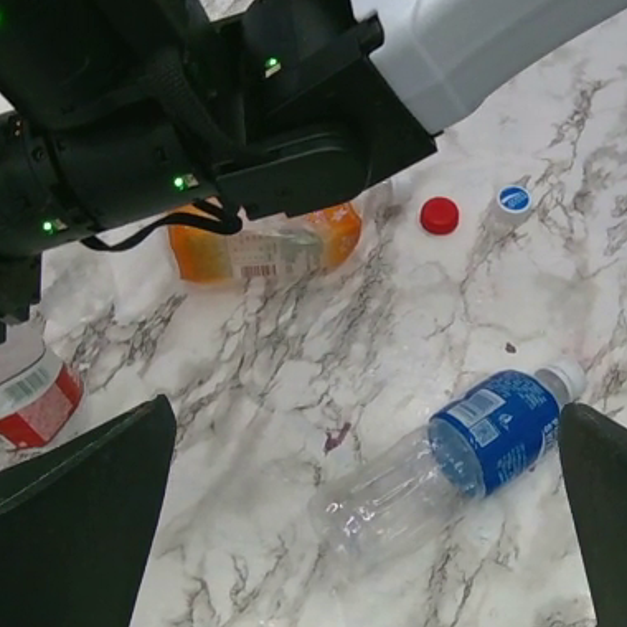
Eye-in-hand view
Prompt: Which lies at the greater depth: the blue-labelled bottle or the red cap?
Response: The red cap.

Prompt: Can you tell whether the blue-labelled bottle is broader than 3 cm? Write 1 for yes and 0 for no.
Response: 1

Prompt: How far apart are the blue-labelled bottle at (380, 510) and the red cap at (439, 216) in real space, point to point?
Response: ~24.3 cm.

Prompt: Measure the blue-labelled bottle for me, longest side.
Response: ~21.2 cm.

